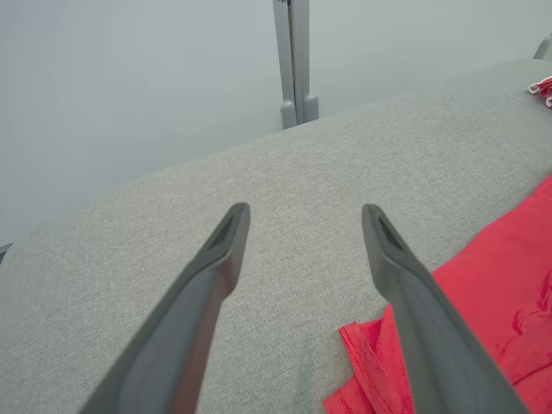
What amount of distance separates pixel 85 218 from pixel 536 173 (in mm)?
605

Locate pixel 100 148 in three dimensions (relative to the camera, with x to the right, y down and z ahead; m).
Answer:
(-0.393, -0.132, 0.651)

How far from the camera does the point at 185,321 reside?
6.6cm

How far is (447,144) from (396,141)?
0.240 ft

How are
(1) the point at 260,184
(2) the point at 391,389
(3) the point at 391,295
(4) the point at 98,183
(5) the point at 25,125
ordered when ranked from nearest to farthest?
1. (3) the point at 391,295
2. (2) the point at 391,389
3. (1) the point at 260,184
4. (5) the point at 25,125
5. (4) the point at 98,183

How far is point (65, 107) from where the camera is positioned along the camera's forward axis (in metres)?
0.563

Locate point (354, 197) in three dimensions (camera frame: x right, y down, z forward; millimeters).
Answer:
(99, -12, 345)

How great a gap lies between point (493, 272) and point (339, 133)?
0.914ft

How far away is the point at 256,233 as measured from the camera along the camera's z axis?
0.331m

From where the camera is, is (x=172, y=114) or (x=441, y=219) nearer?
(x=441, y=219)

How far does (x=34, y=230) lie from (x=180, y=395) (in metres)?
0.463

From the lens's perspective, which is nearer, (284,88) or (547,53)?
(284,88)

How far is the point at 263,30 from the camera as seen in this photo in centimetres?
58.1

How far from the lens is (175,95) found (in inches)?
24.39

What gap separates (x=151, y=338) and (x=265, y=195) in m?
0.306

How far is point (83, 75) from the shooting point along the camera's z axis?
0.534 meters

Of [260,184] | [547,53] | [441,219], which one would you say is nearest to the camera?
[441,219]

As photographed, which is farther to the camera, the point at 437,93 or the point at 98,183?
the point at 98,183

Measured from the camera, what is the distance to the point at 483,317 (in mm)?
239

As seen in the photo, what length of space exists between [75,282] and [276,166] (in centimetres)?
27.7

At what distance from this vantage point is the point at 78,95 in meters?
0.555

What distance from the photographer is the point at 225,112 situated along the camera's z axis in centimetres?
68.9

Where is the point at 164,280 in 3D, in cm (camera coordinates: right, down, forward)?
(-11.8, 7.8, 31.0)
